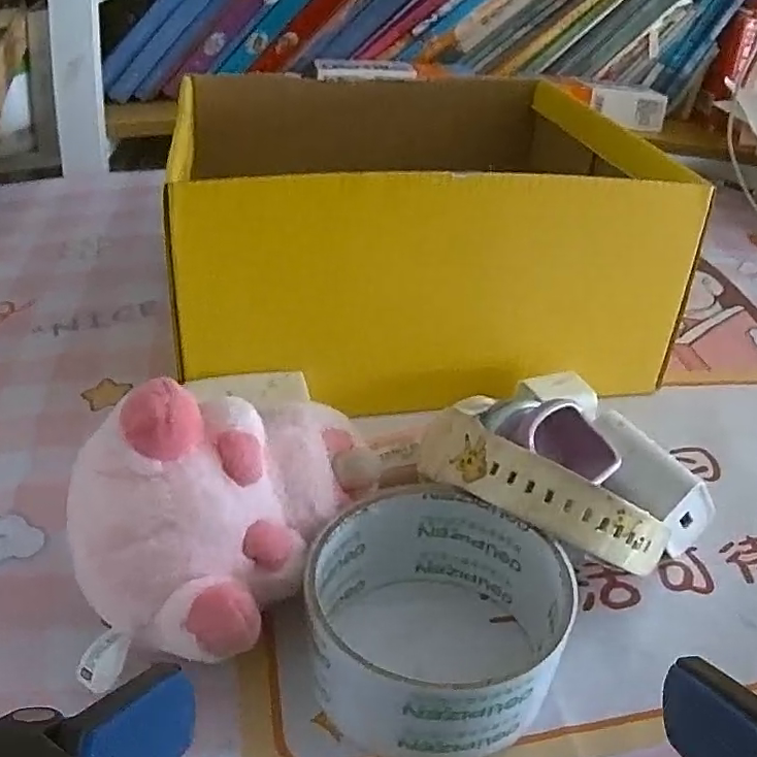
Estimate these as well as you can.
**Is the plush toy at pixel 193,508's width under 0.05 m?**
No

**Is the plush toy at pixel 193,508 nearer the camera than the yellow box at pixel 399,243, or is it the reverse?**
plush toy

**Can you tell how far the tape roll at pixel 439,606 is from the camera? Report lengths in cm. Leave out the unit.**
27.7

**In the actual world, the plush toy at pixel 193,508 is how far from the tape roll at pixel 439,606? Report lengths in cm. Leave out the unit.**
10.2

